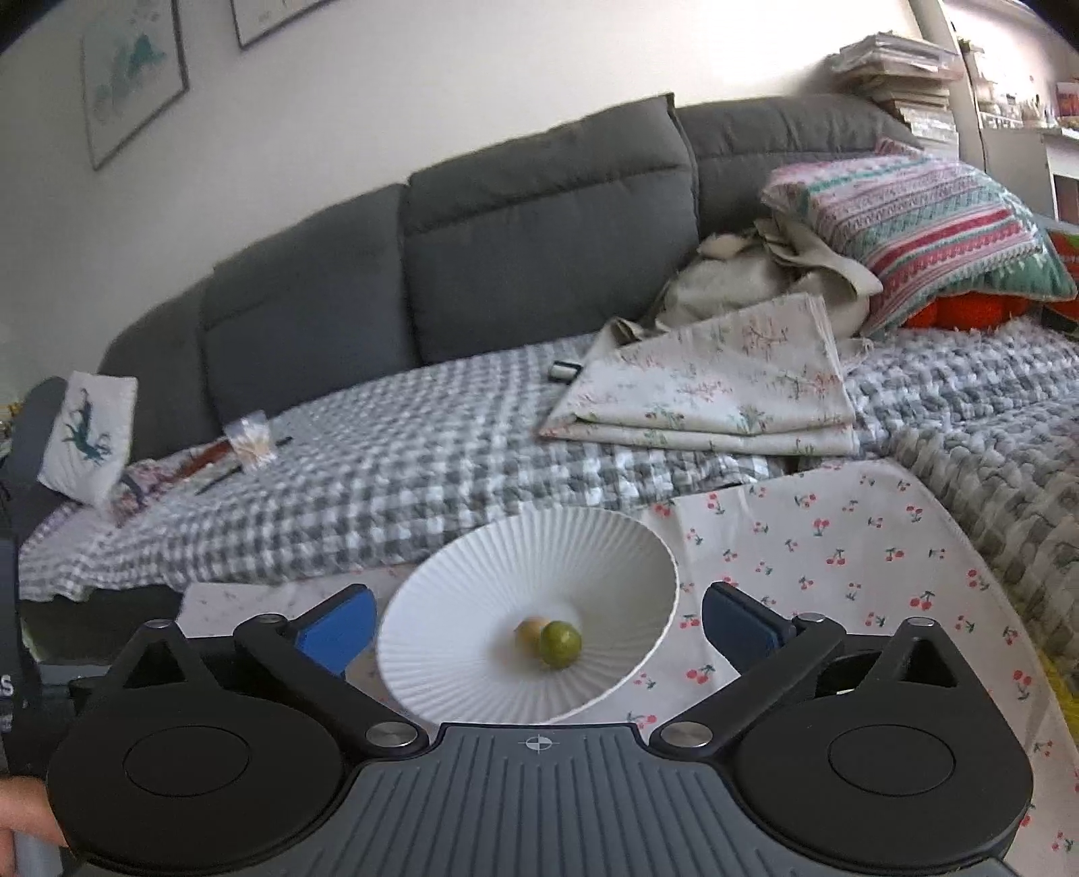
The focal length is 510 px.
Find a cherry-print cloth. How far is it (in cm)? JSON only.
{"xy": [856, 543], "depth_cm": 31.5}
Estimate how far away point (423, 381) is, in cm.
85.4
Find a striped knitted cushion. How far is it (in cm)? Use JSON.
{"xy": [927, 223], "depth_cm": 41.6}
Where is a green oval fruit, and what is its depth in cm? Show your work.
Position in the image: (560, 641)
Edge pixels: (538, 642), (581, 647)
Size in the image = √((581 − 538)² + (647 − 642)²) = 43 px
Real size ≈ 2.9 cm
Distance from the camera = focal length × real size ÷ size in the image = 510 × 2.9 ÷ 43 = 34.4 cm
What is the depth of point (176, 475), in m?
0.889
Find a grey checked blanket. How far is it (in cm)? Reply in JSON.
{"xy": [391, 467], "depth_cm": 53.6}
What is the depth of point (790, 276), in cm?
58.6
